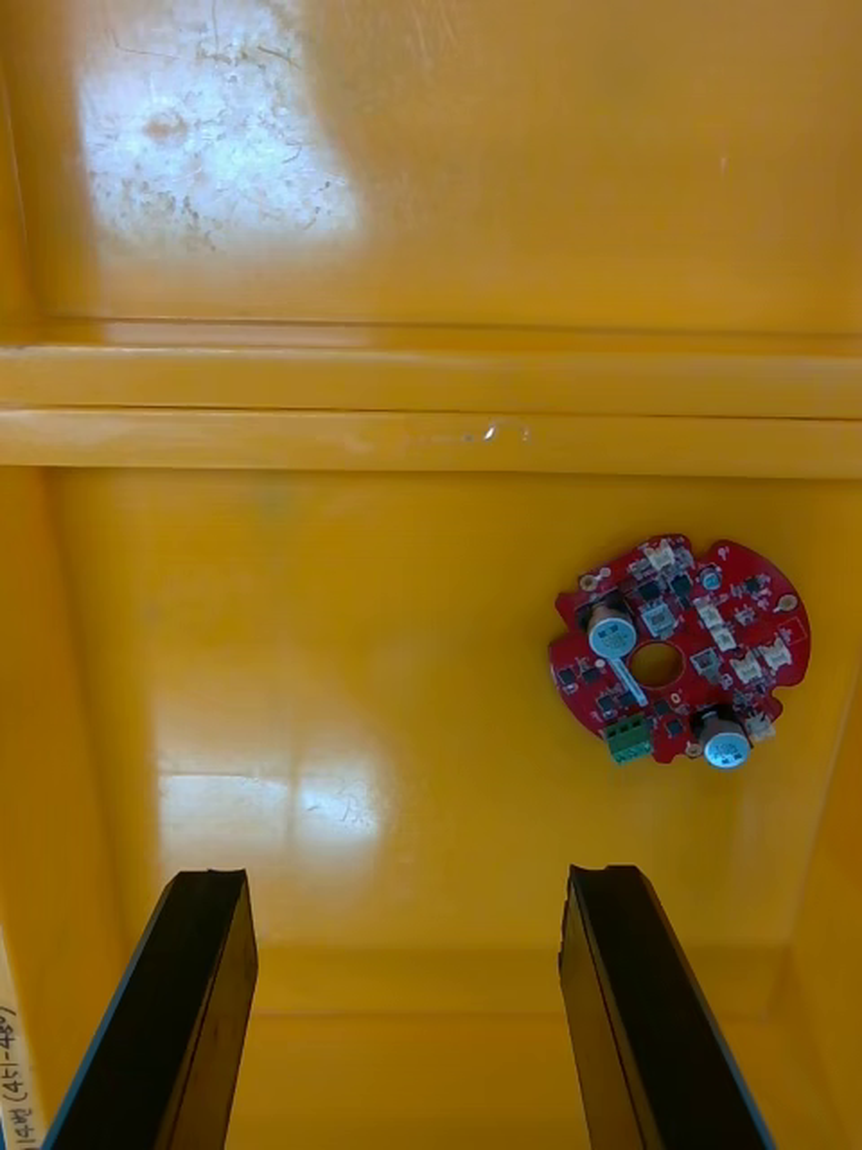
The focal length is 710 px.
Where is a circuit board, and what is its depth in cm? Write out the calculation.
Location: (735, 629)
Edges: (554, 672), (807, 619)
Apparent span = √((807 - 554)² + (672 - 619)²) = 258 px
True span ≈ 9.1 cm
Distance = focal length × true span / apparent span = 710 × 9.1 / 258 = 25.0 cm
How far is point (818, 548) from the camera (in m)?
0.254
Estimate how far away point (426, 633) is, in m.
0.266
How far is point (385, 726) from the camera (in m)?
0.279
